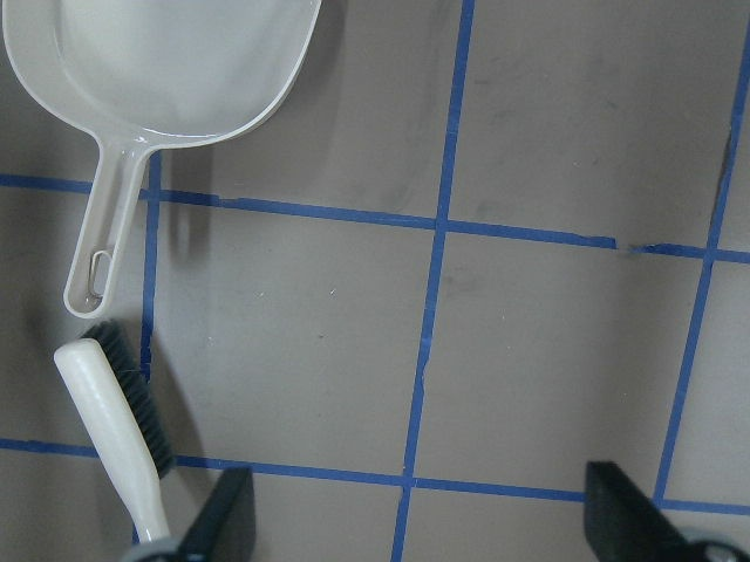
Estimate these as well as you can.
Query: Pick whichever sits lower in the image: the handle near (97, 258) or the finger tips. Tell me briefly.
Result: In the image, the finger tips appear lower than the handle near (97, 258).
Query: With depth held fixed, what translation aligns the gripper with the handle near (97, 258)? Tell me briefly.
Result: Just 21.2 centimeters left and 5.3 centimeters up.
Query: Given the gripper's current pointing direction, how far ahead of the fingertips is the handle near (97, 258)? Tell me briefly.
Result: 23.2 centimeters along the approach axis.
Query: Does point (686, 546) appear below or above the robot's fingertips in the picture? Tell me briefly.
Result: In the picture, point (686, 546) is below the robot's fingertips.
